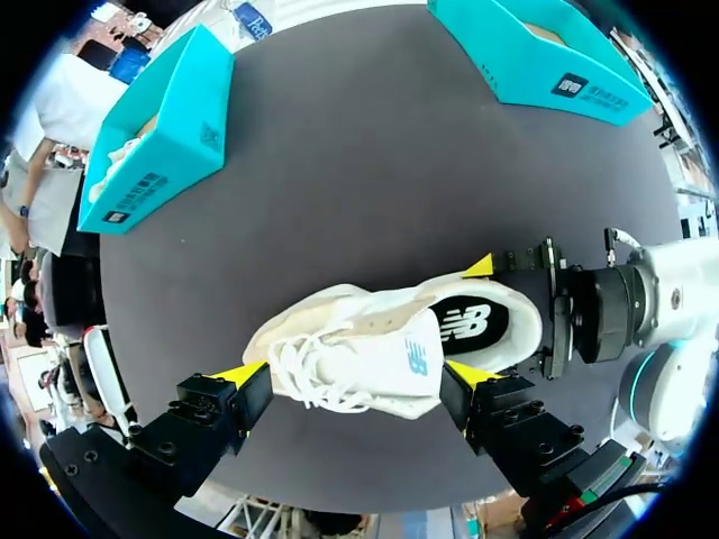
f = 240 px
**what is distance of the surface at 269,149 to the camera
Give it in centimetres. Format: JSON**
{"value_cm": 27.5}

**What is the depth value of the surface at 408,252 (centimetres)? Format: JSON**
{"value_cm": 25.3}

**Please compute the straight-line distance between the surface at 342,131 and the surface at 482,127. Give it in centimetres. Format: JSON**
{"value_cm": 18.2}

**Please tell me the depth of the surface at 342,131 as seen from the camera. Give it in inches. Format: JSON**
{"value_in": 10.2}

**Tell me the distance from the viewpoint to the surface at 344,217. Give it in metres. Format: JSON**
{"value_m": 0.262}

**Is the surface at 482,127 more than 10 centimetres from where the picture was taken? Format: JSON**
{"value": true}

